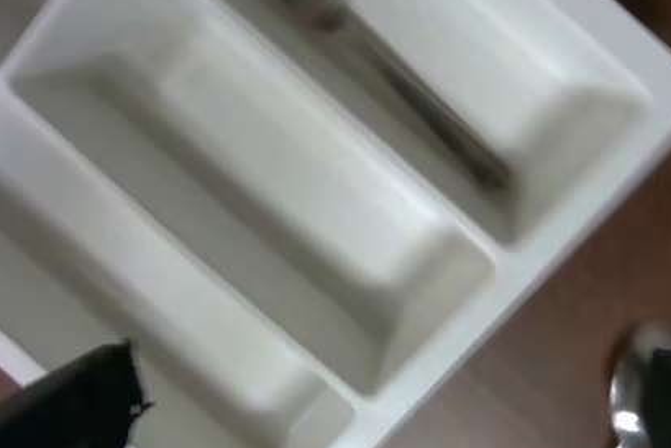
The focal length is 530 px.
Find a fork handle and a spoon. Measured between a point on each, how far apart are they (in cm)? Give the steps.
Fork handle: pixel (443, 122), depth ≈ 29.4 cm
Spoon: pixel (622, 409), depth ≈ 30.4 cm
Gap across the image ≈ 19.4 cm
Depth gap = 30.4 - 29.4 = 1.0 cm
Straight-line distance = √(gap across the image² + depth gap²) = √(19.4² + 1.0²) = 19.4 cm
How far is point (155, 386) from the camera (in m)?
0.315
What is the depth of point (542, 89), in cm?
28.9
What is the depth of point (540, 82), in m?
0.288
